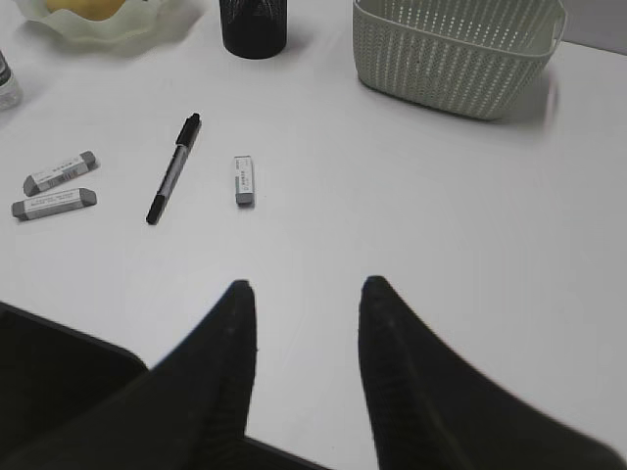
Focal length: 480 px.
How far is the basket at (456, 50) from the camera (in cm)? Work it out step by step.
Real span ≈ 18.6 cm
Edge pixels: (355, 60), (549, 60)
Span in pixels = 549 - 355 = 194 px
Depth = focal length * real span / span in pixels = 480 * 18.6 / 194 = 46.0 cm
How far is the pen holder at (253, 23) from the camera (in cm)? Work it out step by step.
Real span ≈ 7.3 cm
Edge pixels: (221, 29), (286, 29)
Span in pixels = 286 - 221 = 65 px
Depth = focal length * real span / span in pixels = 480 * 7.3 / 65 = 53.9 cm
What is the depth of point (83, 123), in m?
0.470
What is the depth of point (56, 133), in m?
0.460
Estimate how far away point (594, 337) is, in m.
0.356
